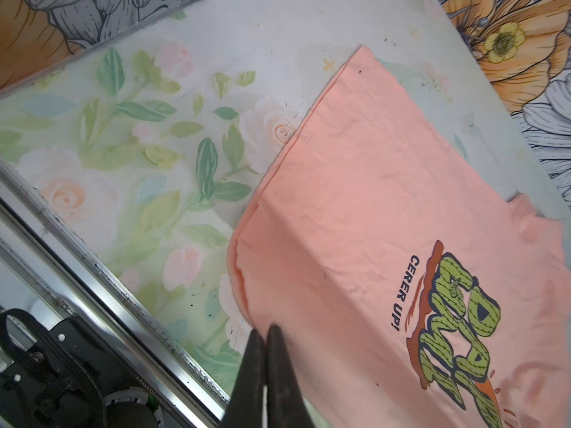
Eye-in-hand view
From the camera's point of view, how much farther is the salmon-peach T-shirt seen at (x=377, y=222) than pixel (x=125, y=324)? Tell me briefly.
Roughly 5.3 in farther from the camera.
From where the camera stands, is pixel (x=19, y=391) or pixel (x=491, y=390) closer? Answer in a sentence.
Pixel (x=19, y=391) is nearer.
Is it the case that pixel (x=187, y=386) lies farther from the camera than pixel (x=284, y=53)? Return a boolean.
false
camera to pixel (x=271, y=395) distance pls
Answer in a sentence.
I'd say 2.6 in.
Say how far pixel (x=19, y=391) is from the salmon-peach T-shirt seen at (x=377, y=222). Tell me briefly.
Close to 15.2 in.
